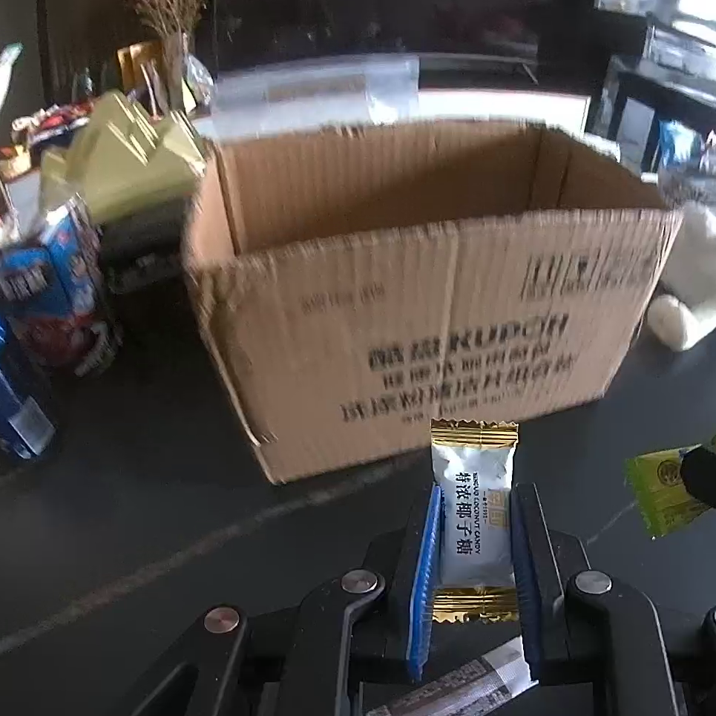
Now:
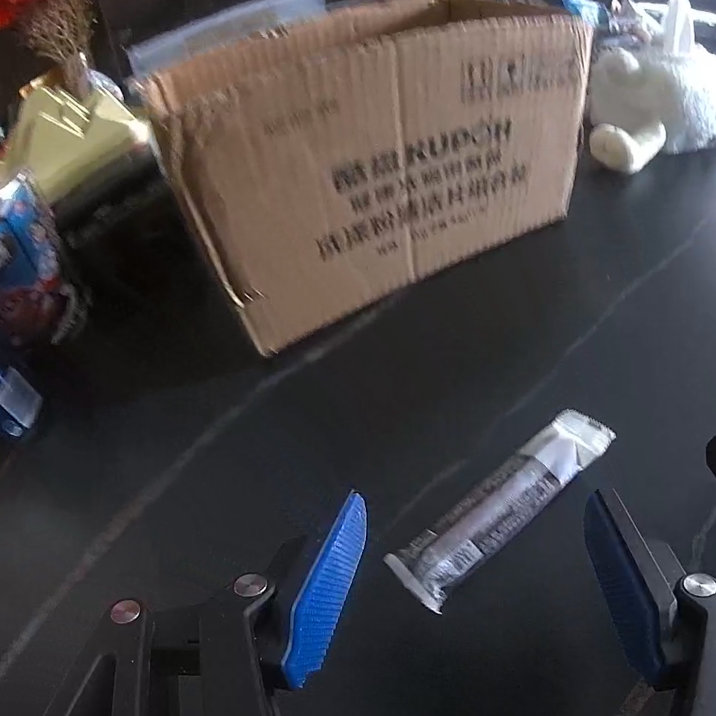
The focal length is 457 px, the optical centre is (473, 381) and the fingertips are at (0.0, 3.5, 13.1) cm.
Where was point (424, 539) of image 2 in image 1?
[379, 715]
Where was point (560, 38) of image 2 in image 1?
[643, 235]
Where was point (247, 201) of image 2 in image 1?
[275, 366]
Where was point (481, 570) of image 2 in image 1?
out of view
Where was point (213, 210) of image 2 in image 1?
[239, 367]
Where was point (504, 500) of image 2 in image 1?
[457, 702]
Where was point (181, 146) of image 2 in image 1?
[211, 305]
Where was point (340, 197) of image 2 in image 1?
[373, 374]
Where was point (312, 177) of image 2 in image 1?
[346, 354]
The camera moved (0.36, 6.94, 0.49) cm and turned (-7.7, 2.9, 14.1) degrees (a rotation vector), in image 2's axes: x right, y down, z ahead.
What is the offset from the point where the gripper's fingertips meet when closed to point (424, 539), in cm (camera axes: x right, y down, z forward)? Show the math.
In image 1: (379, 715)
Lens distortion: too large to triangulate
Estimated depth ≈ 17.4 cm
Right of the camera ≈ -1.9 cm
Down from the camera ≈ 6.3 cm
From the fingertips = (right, down, depth) - fingertips = (-1.9, 6.3, 17.4) - (0.0, 3.5, 13.1) = (-1.9, 2.8, 4.3) cm
If I closed now, would that point be between the fingertips? no
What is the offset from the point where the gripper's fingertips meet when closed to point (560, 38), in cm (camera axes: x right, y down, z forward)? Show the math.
In image 1: (643, 235)
Lens distortion: too large to triangulate
Estimated depth ≈ 19.1 cm
Right of the camera ≈ 4.7 cm
Down from the camera ≈ -18.4 cm
From the fingertips = (right, down, depth) - fingertips = (4.7, -18.4, 19.1) - (0.0, 3.5, 13.1) = (4.7, -21.9, 6.0) cm
If I closed now, would that point be between the fingertips? no
